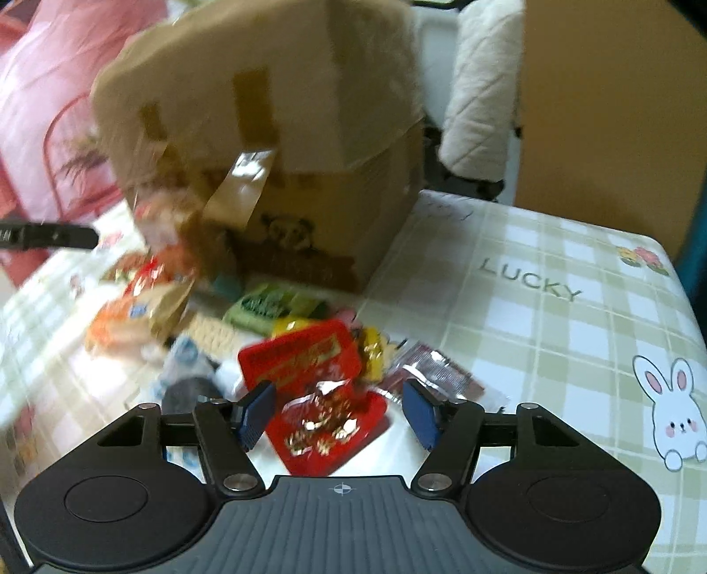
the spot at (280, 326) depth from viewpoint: 221 millimetres
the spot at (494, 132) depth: 584 millimetres
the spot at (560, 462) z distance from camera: 55 millimetres
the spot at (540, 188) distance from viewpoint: 457 millimetres
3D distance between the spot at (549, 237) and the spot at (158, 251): 383 millimetres
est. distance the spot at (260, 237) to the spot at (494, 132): 610 millimetres
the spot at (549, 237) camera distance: 293 millimetres
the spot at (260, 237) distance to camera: 259 millimetres
